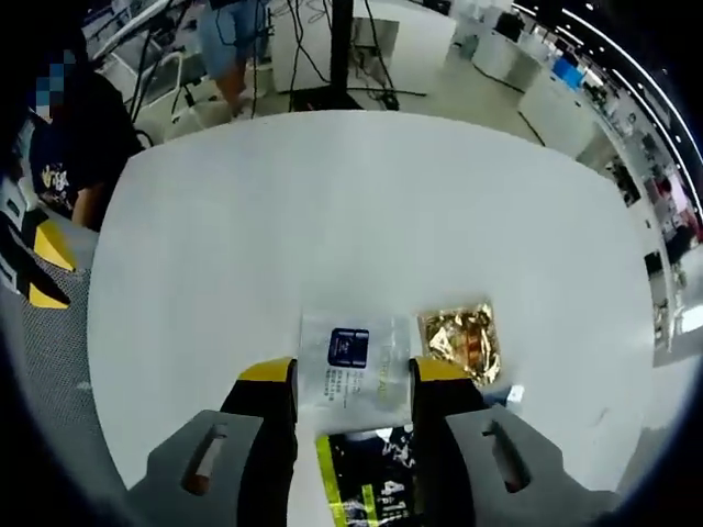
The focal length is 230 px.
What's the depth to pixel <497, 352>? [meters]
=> 0.140 meters
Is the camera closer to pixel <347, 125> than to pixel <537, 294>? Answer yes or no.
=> No
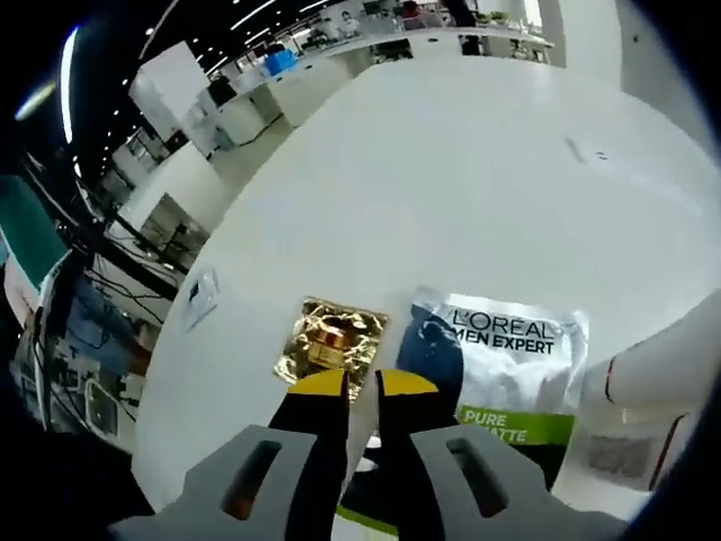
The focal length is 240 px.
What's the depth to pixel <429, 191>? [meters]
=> 0.190 meters
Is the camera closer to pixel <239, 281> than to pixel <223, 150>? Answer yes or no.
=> Yes
